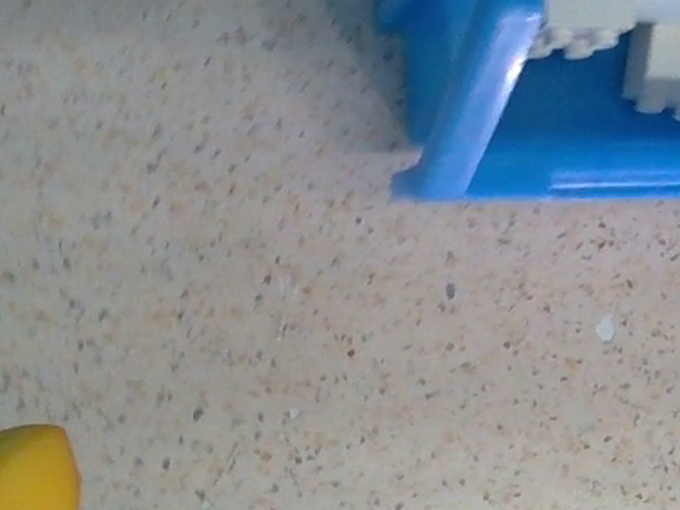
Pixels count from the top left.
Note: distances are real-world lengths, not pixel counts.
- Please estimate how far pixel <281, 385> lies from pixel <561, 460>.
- 10.8cm.
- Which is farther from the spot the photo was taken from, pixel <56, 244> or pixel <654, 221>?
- Pixel <654, 221>.
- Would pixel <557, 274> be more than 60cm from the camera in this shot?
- No.
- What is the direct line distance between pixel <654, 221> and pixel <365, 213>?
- 11.3cm.
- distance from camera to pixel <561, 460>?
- 25.8cm.
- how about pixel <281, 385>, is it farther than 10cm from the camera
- Yes.
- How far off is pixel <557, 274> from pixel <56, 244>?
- 17.2cm.
